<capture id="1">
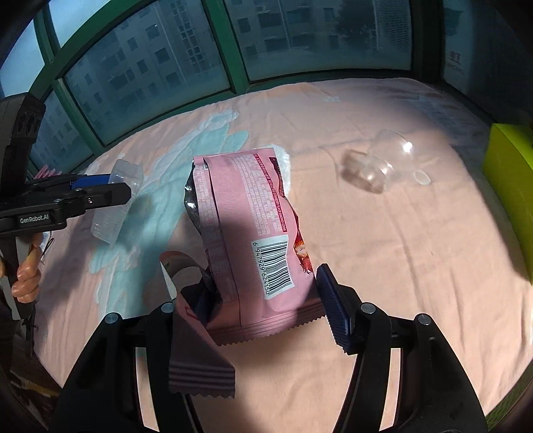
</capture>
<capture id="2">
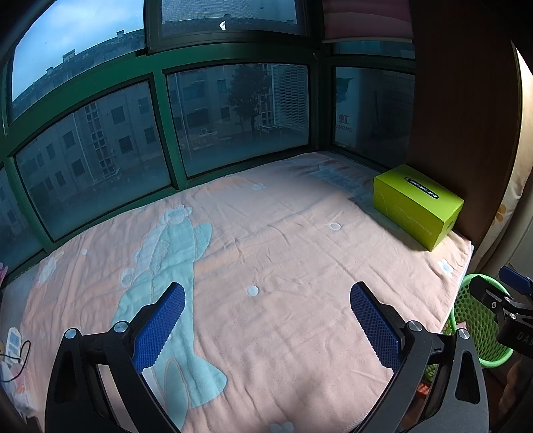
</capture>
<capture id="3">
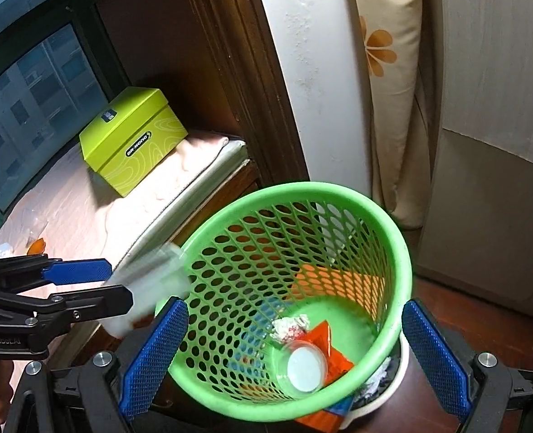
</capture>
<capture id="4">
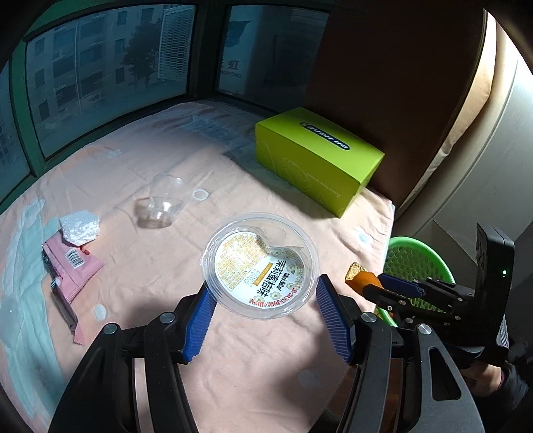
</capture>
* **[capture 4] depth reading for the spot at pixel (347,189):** 29 centimeters
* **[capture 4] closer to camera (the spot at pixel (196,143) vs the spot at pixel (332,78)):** the spot at pixel (332,78)
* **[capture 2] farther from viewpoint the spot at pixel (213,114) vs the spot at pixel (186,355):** the spot at pixel (213,114)
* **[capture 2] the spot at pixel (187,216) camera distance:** 52 centimeters
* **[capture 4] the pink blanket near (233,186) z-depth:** 34 centimeters
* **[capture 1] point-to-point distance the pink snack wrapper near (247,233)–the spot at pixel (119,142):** 77 centimeters
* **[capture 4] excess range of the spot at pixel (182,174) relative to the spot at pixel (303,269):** 22 centimeters
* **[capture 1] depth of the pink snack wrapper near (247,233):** 10 centimeters
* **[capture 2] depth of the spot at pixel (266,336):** 26 centimeters
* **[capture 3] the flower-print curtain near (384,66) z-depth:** 44 centimeters
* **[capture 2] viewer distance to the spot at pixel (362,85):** 59 centimeters
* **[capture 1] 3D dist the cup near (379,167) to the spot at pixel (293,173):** 11 centimeters
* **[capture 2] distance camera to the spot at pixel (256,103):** 65 centimeters
